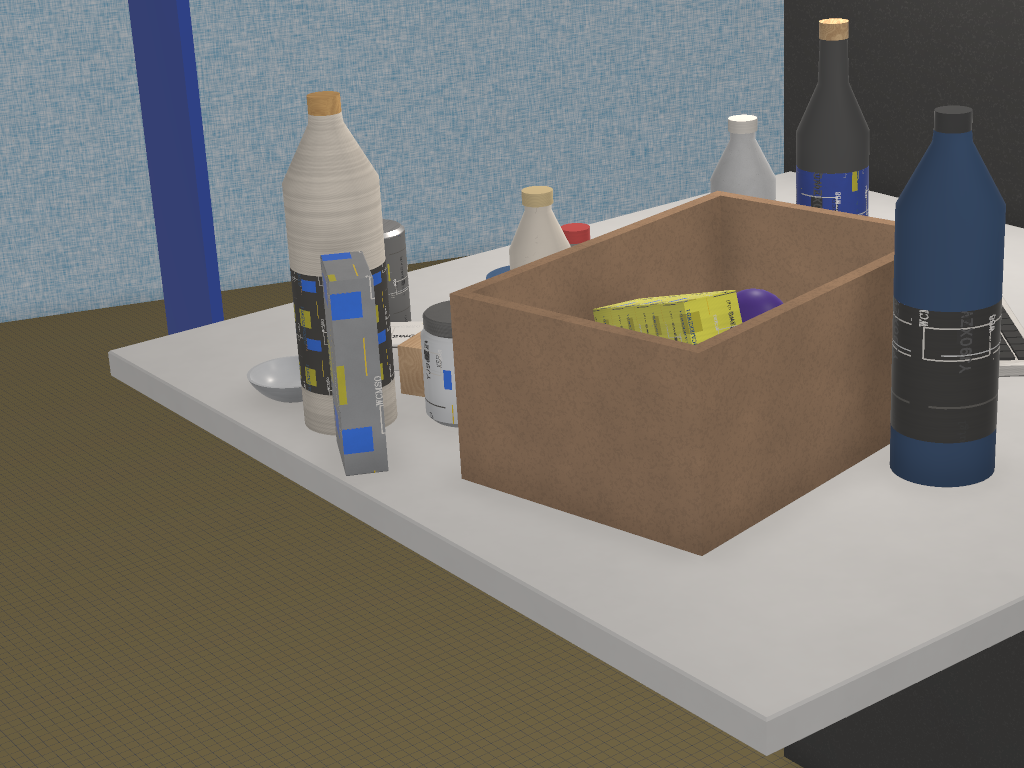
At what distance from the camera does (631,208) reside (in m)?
5.541

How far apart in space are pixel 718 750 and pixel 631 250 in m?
1.376

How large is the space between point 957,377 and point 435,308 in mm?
492

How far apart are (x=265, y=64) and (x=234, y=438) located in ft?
11.099

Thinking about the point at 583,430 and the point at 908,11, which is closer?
the point at 583,430

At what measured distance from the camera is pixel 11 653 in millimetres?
3347

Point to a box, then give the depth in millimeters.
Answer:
(354,362), 1652 millimeters

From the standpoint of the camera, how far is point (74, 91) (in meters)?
4.940

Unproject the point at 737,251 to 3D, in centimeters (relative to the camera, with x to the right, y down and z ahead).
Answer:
(21.9, -12.9, 185.9)

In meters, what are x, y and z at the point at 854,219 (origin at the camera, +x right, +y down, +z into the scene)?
(0.314, -0.151, 1.756)

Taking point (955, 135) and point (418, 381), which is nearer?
point (955, 135)

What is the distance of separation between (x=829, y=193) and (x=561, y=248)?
1.096ft

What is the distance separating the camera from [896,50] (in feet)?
7.778

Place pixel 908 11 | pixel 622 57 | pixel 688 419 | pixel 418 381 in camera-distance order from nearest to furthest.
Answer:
pixel 688 419, pixel 418 381, pixel 908 11, pixel 622 57

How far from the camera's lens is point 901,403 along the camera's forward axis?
1.602m

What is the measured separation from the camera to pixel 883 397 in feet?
5.474

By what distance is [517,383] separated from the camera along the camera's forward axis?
5.205 ft

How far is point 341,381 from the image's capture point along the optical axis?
5.431 feet
